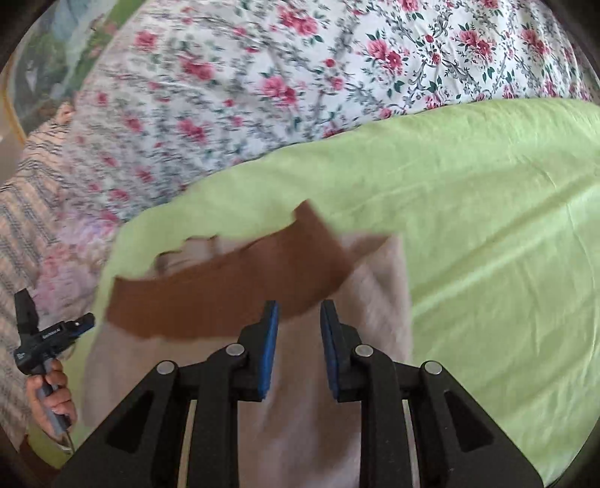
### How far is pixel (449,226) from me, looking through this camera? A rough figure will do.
The depth is 0.16 m.

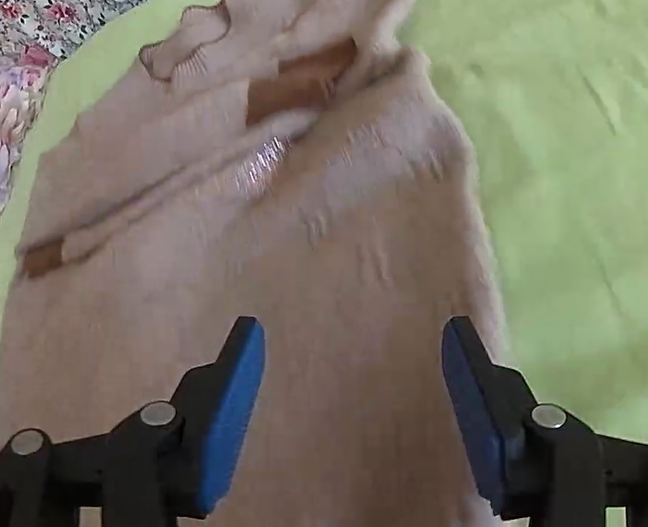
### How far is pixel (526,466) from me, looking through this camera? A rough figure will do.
The depth is 0.07 m.

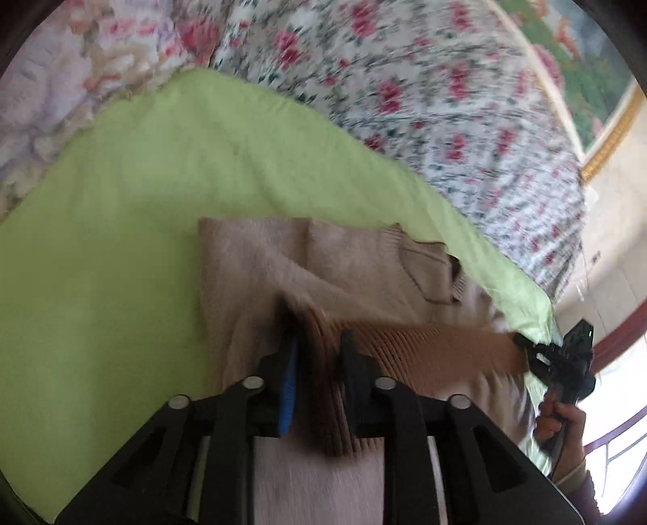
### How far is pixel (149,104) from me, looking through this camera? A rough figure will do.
The depth is 0.17 m.

